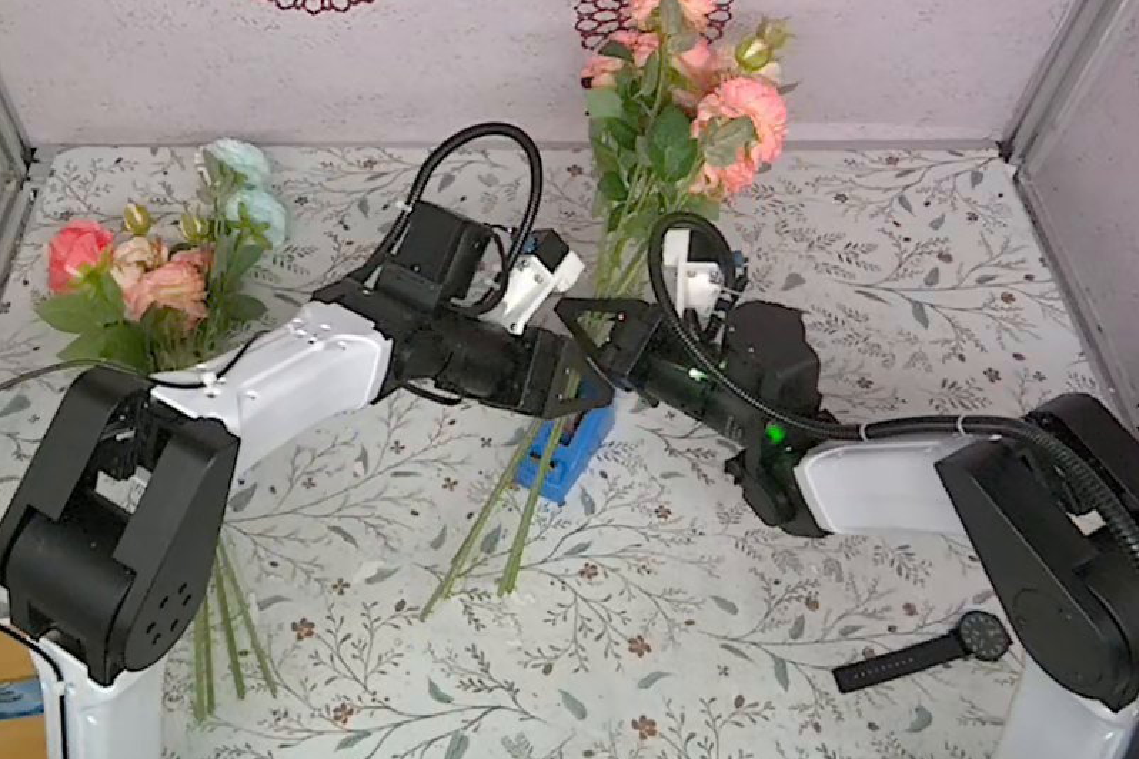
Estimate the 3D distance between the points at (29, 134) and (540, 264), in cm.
72.9
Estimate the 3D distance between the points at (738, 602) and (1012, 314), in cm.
44.7
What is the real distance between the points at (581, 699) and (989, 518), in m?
0.427
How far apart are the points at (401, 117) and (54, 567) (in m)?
0.810
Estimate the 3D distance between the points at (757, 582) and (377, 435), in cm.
36.3
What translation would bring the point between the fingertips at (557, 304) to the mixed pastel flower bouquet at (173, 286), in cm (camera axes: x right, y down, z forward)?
-35.7, -1.2, 10.3
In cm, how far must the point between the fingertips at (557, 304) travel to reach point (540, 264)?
7.4
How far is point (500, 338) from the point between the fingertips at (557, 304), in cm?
10.3
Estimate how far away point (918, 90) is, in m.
1.230
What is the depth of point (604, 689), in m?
0.856
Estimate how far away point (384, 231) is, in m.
1.163
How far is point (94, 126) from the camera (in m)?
1.251
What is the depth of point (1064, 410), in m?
0.554
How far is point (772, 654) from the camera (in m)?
0.871
